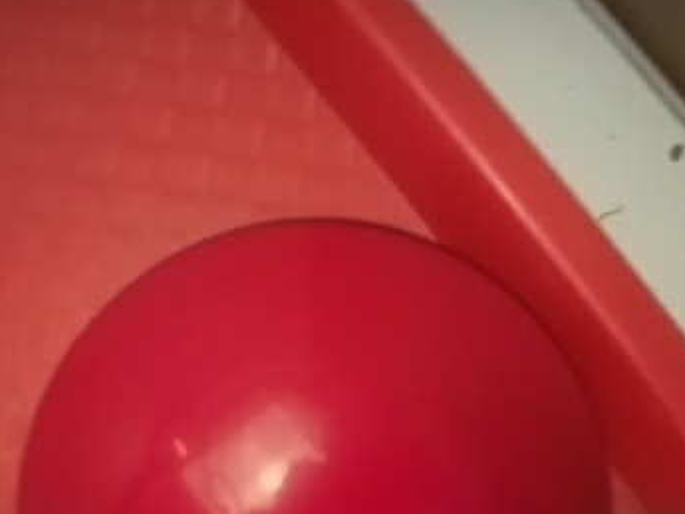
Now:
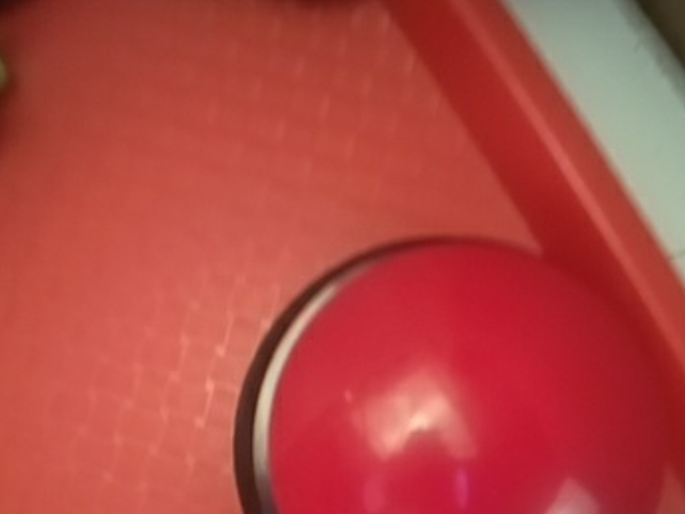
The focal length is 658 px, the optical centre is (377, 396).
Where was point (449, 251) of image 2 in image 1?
[258, 235]
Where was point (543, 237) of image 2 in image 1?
[425, 209]
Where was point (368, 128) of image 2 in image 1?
[188, 97]
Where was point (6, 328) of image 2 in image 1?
out of view
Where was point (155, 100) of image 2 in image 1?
out of view
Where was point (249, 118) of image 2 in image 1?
[35, 104]
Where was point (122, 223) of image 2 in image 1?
out of view
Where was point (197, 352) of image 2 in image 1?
out of view
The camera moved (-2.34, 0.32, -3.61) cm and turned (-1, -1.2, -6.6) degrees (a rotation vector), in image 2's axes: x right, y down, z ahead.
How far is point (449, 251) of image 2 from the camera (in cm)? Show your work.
In image 1: (258, 235)
Lens distortion: small
With the camera's turn undone = (258, 235) rotated by (1, 1.2, 6.6) degrees = (292, 211)
Parallax in x = 292 - 449 = -157 px
Pixels from centre = 292 - 377 = -85 px
Depth = (focal length · move right - pixels from centre · move ahead) / parallax = (658 · (-2.34) - (-85) · (-3.61)) / (-157) = (-1539.72 - 306.85) / (-157) = -1846.57 / (-157) = 11.8 cm
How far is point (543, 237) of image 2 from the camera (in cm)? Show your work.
In image 1: (425, 209)
Lens distortion: small
With the camera's turn undone = (425, 209) rotated by (1, 1.2, 6.6) degrees = (461, 204)
Parallax in x = 461 - 543 = -82 px
Pixels from centre = 461 - 377 = 84 px
Depth = (focal length · move right - pixels from centre · move ahead) / parallax = (658 · (-2.34) - 84 · (-3.61)) / (-82) = (-1539.72 - (-303.24)) / (-82) = -1236.48 / (-82) = 15.1 cm
